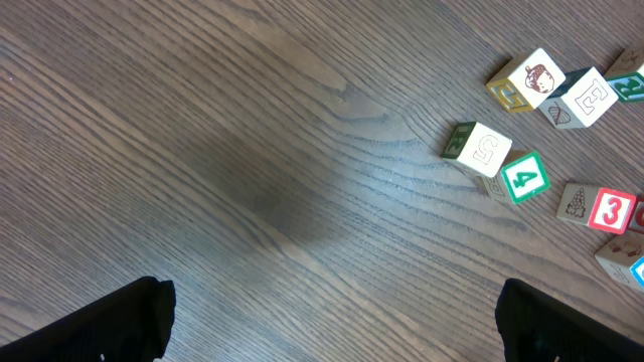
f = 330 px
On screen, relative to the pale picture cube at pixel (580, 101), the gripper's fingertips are lower.
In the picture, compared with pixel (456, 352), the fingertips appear higher.
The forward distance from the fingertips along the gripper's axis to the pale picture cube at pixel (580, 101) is 15.7 centimetres.
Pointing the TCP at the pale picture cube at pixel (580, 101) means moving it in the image up.
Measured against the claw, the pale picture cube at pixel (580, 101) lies right.
